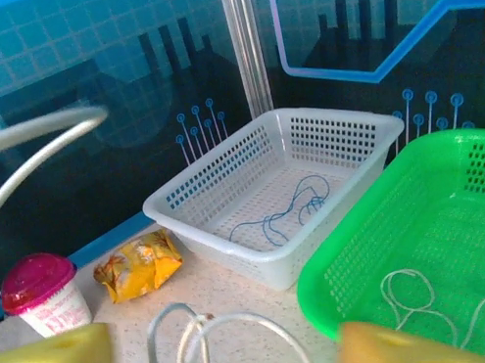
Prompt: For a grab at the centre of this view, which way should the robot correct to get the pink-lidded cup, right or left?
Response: left

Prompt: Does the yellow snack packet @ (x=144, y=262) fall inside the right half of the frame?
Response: no

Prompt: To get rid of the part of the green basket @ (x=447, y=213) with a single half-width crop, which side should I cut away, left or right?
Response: right

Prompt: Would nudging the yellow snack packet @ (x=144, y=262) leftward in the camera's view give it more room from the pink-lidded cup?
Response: no

